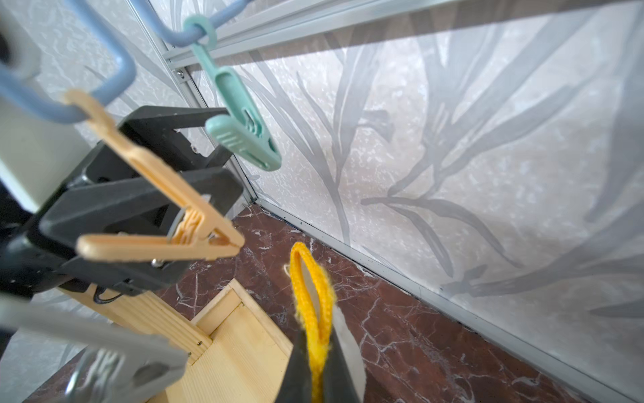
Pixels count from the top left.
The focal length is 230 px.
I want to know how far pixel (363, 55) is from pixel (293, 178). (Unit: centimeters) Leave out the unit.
30.7

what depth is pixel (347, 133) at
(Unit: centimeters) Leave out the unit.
31.8

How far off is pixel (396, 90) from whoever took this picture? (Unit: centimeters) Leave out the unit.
23.5

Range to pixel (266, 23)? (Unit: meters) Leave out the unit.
0.242

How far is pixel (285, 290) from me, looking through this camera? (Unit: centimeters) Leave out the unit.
45.8

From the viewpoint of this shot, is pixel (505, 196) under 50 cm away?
Yes

